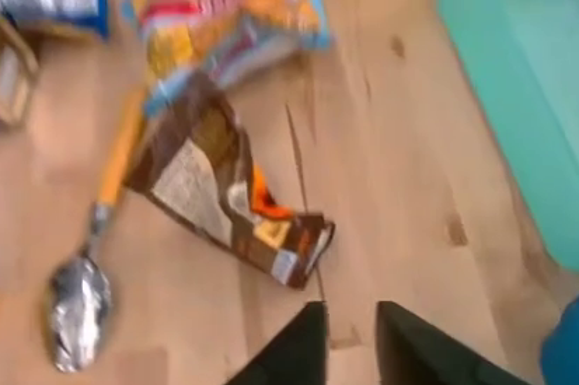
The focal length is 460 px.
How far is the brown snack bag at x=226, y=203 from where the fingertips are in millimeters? 140 mm
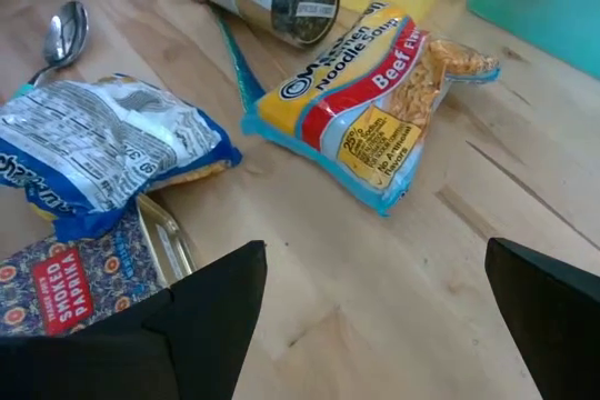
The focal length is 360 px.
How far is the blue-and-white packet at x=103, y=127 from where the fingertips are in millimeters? 182 mm
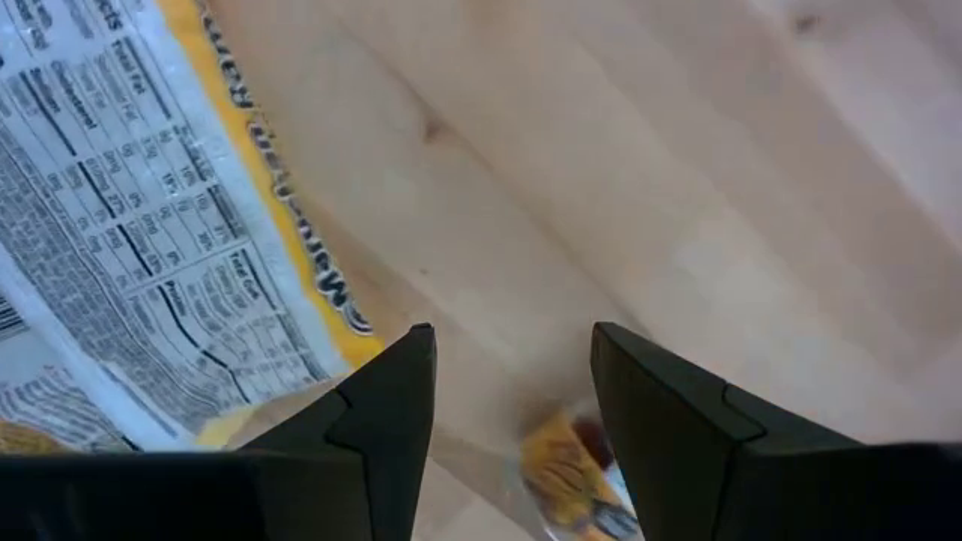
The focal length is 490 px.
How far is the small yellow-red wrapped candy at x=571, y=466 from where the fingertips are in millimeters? 58 mm
